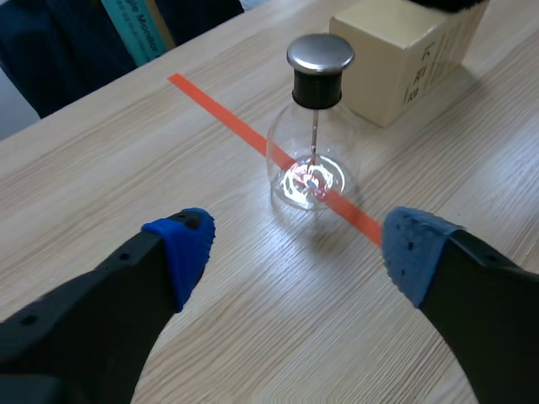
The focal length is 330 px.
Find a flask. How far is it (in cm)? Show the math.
Location: (313, 151)
Endpoints: (313, 34), (313, 209)
Span in pixels = 209 - 34 = 175 px
Real span ≈ 16.0 cm
Depth = focal length × real span / span in pixels = 330 × 16.0 / 175 = 30.2 cm
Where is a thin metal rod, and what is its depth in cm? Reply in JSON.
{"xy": [315, 113], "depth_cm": 26.7}
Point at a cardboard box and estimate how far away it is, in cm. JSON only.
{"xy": [408, 44], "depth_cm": 31.5}
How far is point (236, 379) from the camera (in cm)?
26.5
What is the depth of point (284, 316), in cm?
28.8
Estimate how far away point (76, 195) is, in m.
0.39
